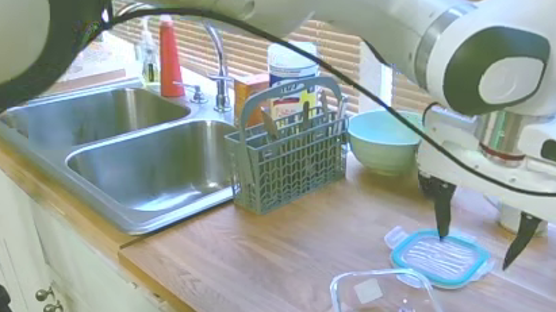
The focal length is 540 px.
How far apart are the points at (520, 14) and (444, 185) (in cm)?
24.7
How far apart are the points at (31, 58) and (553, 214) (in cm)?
52.4
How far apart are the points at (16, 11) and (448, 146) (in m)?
0.490
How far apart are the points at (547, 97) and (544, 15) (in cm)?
8.7
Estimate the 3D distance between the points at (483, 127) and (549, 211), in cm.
12.2
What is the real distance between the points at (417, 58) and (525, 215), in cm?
24.2
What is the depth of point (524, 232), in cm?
63.5
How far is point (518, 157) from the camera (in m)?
0.581
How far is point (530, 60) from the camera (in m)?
0.467
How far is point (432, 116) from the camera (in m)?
0.641
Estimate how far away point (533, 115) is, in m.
0.537
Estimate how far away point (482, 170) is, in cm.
62.0
